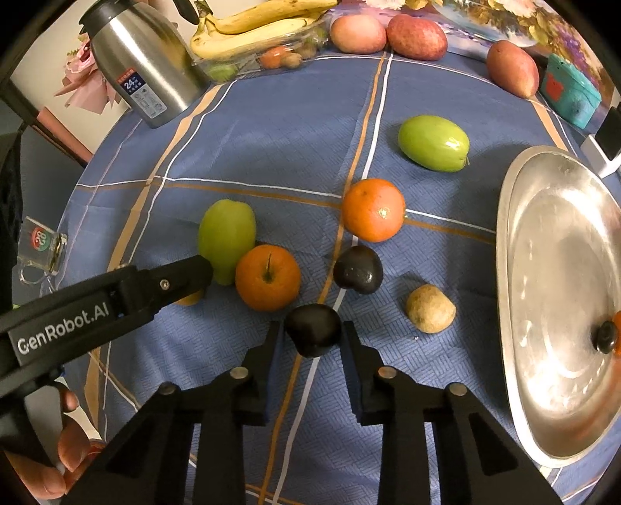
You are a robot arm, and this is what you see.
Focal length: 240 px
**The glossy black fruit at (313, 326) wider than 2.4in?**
no

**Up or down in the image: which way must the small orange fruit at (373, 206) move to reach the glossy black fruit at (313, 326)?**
down

